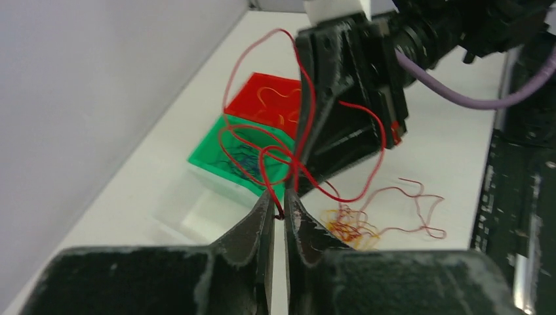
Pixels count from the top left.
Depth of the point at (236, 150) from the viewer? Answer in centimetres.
It's about 59.0 centimetres away.

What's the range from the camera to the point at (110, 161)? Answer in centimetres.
Roughly 66.1 centimetres.

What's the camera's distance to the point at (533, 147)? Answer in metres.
I'd estimate 0.452 metres.

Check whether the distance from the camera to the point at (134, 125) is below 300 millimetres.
no

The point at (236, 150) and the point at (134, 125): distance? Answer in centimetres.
Best guess: 29.5 centimetres.

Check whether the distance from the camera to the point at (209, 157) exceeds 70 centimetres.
no

